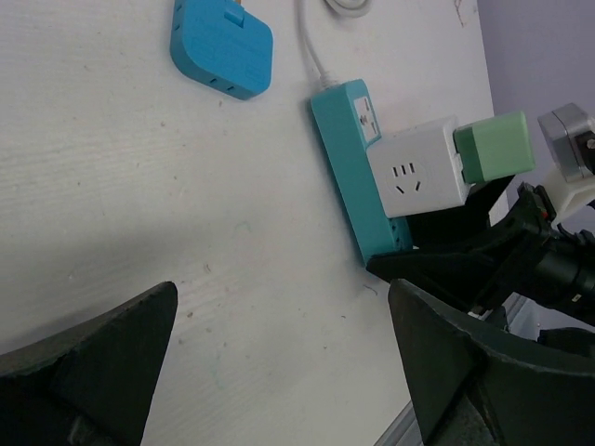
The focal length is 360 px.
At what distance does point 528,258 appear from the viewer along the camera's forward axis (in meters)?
0.239

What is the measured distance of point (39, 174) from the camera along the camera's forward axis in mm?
165

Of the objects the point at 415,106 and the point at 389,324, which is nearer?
the point at 389,324

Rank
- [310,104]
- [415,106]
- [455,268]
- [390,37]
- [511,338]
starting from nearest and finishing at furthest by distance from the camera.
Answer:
[511,338] < [455,268] < [310,104] < [390,37] < [415,106]

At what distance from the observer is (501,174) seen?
241mm

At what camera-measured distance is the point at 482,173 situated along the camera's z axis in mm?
246

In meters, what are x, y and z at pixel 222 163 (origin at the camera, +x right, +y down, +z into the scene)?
(-0.052, -0.040, 0.234)

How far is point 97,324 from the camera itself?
97 millimetres

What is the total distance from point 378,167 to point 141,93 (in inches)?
6.55

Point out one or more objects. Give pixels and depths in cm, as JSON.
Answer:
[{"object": "teal power strip", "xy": [351, 158], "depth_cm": 28.1}, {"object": "bench", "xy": [139, 186], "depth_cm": 19.6}, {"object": "white socket cube", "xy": [418, 175], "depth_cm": 25.7}, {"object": "blue adapter", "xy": [221, 46], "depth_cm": 22.0}]

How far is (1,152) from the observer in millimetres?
156

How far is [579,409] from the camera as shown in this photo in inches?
2.04

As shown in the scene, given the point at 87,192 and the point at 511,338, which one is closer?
the point at 511,338

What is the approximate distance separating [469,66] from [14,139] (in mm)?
592

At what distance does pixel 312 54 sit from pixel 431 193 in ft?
0.500

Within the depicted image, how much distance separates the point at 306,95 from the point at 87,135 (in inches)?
6.66

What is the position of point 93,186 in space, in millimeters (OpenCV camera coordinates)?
(-105, -20, 180)

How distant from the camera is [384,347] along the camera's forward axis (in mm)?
347
